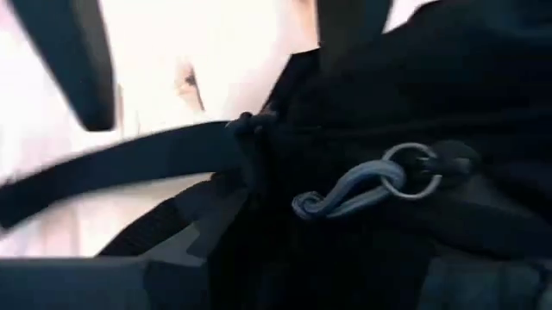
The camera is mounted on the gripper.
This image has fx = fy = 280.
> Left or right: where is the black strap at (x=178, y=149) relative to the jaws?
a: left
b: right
a
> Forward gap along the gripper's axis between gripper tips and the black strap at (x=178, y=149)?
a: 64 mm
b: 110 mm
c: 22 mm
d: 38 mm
d
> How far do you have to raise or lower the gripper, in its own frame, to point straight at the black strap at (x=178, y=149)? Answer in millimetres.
up by 9 mm
